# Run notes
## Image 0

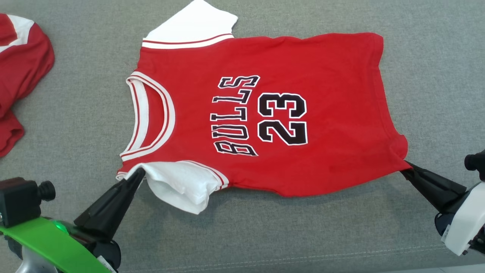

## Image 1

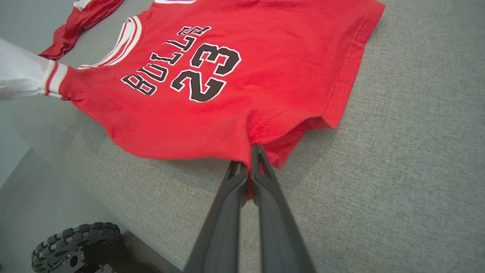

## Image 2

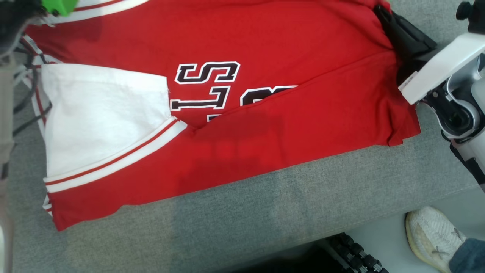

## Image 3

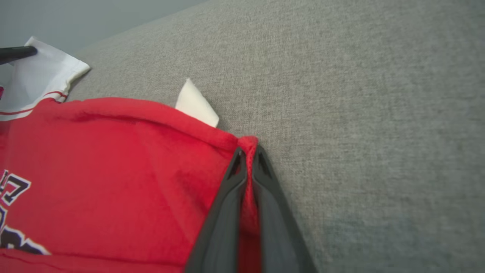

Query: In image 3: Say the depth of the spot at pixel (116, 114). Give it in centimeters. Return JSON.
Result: {"estimate_cm": 13.4}
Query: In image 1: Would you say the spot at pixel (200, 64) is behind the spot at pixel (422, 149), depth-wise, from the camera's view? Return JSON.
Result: {"estimate": true}
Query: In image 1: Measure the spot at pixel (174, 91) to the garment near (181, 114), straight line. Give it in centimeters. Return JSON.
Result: {"estimate_cm": 3.9}
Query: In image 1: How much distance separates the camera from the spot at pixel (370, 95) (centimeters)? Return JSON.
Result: {"estimate_cm": 18.4}
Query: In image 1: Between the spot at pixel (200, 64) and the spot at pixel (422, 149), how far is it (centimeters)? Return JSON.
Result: {"estimate_cm": 25.4}
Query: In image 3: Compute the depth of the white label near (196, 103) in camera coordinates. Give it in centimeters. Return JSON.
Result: {"estimate_cm": 11.4}
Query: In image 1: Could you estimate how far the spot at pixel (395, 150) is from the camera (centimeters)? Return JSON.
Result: {"estimate_cm": 16.0}
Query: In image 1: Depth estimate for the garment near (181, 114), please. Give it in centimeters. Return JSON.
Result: {"estimate_cm": 22.5}
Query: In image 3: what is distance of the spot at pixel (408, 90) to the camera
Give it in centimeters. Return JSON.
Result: {"estimate_cm": 8.4}
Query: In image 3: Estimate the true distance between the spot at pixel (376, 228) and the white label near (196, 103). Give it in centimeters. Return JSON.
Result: {"estimate_cm": 10.5}
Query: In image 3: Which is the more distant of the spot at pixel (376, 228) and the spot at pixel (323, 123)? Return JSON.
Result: {"estimate": "spot at pixel (323, 123)"}
